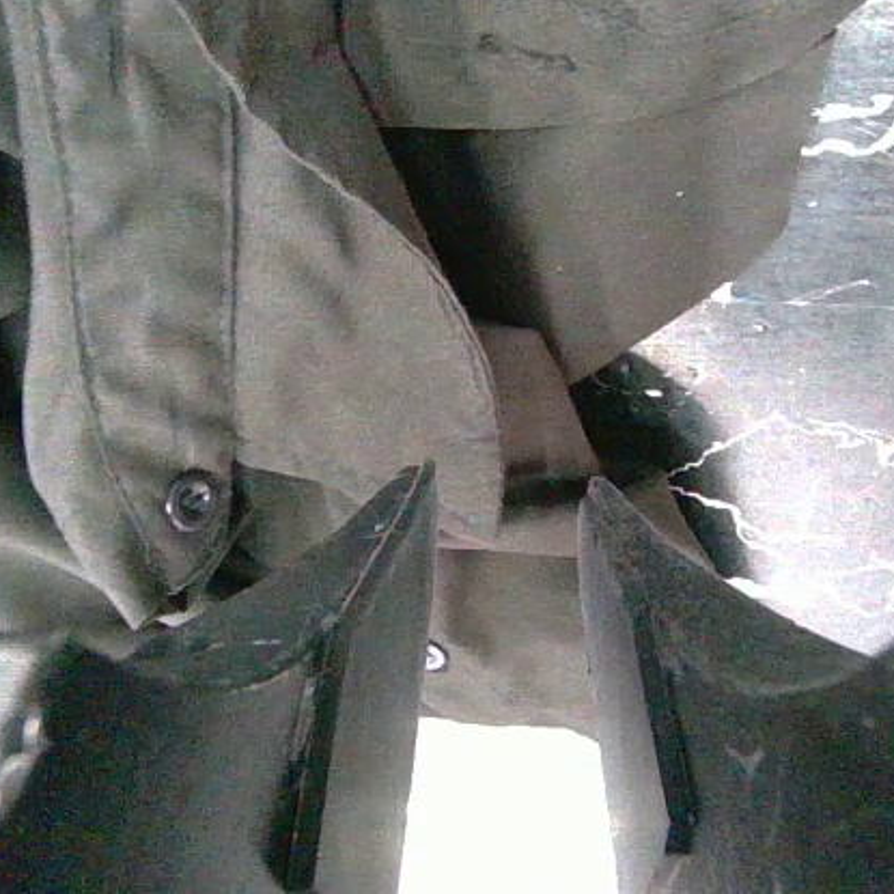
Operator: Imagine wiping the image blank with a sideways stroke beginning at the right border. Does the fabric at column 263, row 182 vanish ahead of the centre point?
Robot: no
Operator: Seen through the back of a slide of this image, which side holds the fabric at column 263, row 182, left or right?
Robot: right
